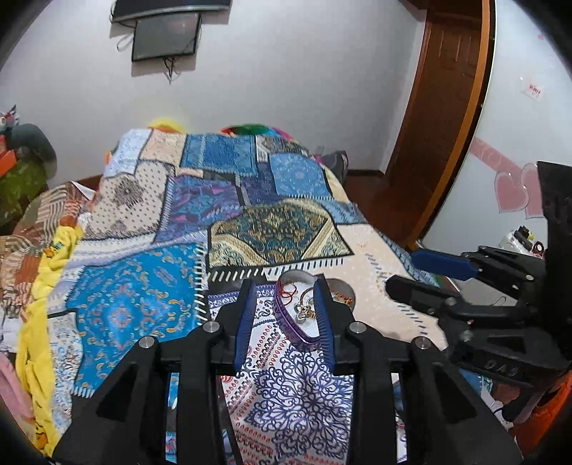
1. Estimate the distance from the camera to the round lid-like disc at (341, 290). I need it in inches. Number only.
10.6
2. Find the depth of the spot at (116, 140). I need it in inches. Number only.
40.3
3. Compute the depth of the spot at (273, 50) in camera coordinates. I need it in inches. Number only.
42.3
4. What is the depth value of the spot at (376, 349)? I need it in inches. Number only.
2.6
5. What distance is there between the round lid-like disc at (341, 290) and the spot at (434, 96)? I need it in inches. Number only.
80.2
6. which of the spot at (251, 271) and the spot at (369, 240) does the camera see from farther away
spot at (369, 240)
7. How much distance lies between the spot at (376, 349) and the spot at (251, 271), point to point? I need it in inches. Number only.
9.8
8. Could you tell me how far apart the spot at (361, 244) and the spot at (369, 240) really are? I need it in inches. Number only.
0.9
